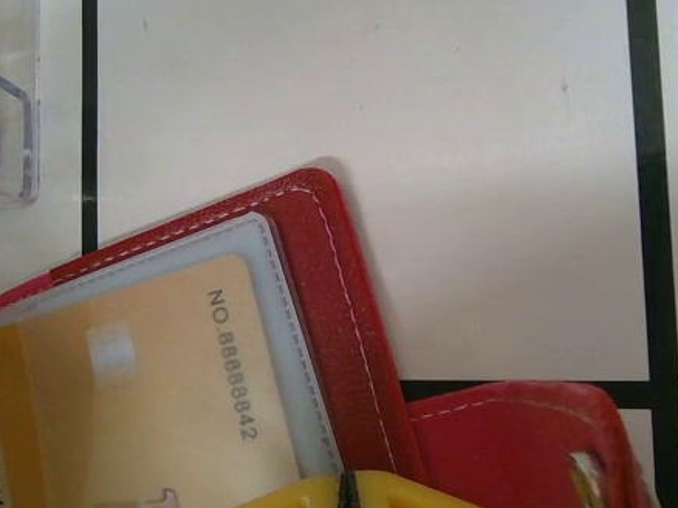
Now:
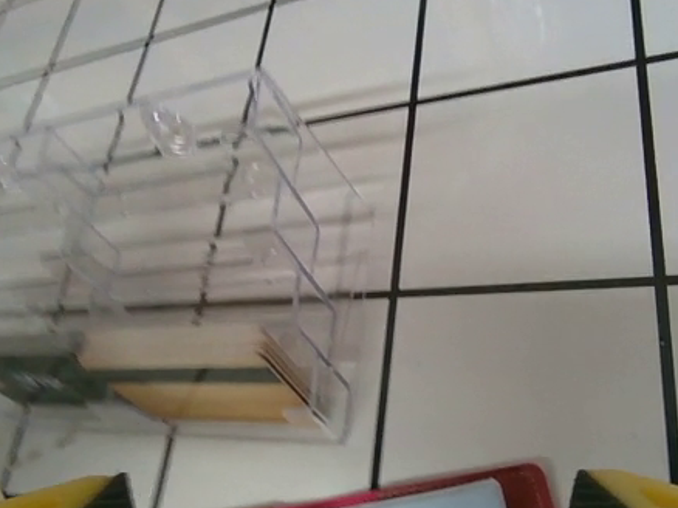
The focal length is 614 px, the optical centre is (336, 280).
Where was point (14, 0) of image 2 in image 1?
out of view
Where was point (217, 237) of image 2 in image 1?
out of view
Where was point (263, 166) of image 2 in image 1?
out of view
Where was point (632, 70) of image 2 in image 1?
out of view
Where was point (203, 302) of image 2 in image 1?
out of view
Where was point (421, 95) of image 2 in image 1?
out of view
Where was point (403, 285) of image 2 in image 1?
out of view
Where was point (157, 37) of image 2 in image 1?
out of view
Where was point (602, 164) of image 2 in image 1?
out of view
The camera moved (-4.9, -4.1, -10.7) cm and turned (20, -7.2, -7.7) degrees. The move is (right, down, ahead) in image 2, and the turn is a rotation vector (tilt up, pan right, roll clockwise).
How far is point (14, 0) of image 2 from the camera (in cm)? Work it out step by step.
Match in image 1: out of view, so can't triangulate
Depth ≈ 54.4 cm
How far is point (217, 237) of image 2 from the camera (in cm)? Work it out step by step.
Match in image 1: out of view, so can't triangulate
Depth ≈ 31.2 cm
